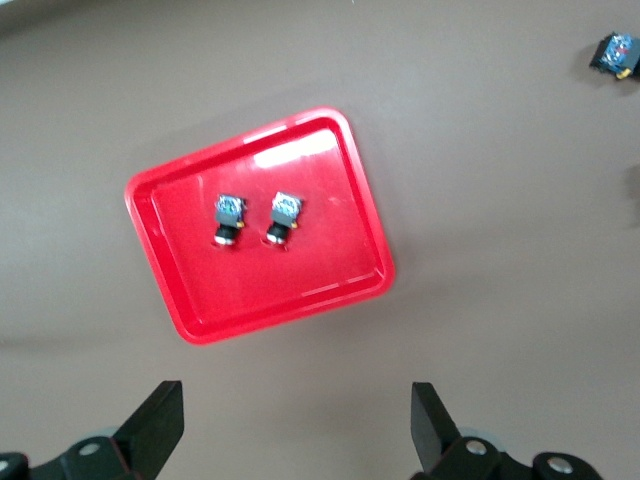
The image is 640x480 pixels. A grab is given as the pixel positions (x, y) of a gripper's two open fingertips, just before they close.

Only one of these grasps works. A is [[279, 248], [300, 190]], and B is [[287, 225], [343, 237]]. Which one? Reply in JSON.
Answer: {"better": "A", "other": "finger_hits_object"}

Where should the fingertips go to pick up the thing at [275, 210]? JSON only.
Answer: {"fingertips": [[267, 212], [305, 223]]}

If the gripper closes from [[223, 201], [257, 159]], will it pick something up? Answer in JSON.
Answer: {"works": false, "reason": "finger_hits_object"}

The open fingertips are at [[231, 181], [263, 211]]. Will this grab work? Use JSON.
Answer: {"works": false, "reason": "slips"}

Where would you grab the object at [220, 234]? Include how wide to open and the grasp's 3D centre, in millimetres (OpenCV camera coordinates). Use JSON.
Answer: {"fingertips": [[213, 217], [252, 219]], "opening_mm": 58, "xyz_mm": [-130, -37, 558]}

